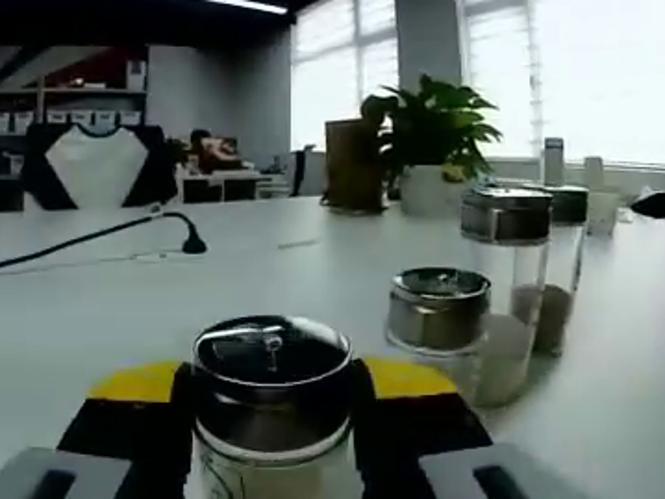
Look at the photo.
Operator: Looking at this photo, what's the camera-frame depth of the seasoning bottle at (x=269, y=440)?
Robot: 9.3 centimeters
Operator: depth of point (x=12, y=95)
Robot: 331.8 centimeters
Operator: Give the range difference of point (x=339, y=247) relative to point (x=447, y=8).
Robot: -189.8 centimeters
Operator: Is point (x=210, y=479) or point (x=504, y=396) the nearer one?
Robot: Point (x=210, y=479)
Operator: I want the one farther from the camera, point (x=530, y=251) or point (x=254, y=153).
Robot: Point (x=254, y=153)
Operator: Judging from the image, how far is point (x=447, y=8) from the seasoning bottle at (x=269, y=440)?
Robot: 319.5 centimeters
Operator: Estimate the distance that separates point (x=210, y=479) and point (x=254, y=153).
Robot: 526.3 centimeters
